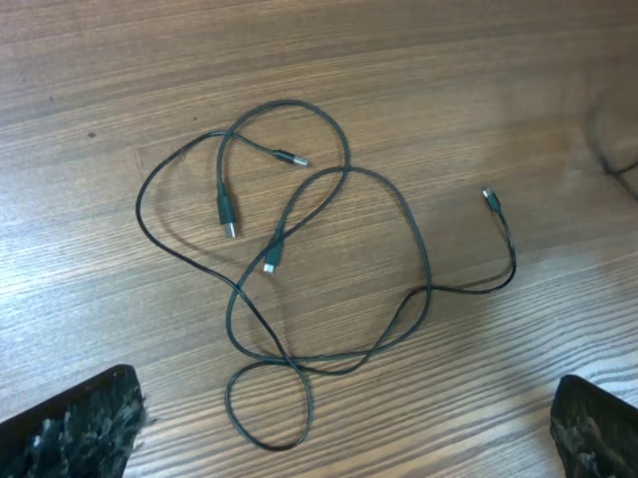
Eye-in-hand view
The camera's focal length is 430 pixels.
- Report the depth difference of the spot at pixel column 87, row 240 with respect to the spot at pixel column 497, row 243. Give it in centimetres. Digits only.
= -5.7
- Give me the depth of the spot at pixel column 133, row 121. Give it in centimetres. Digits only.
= 39.3
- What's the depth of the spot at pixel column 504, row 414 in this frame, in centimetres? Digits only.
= 42.5
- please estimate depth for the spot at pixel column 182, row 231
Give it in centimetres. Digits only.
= 39.2
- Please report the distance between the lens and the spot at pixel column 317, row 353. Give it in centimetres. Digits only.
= 40.2
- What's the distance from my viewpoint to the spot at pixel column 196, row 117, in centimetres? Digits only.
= 40.1
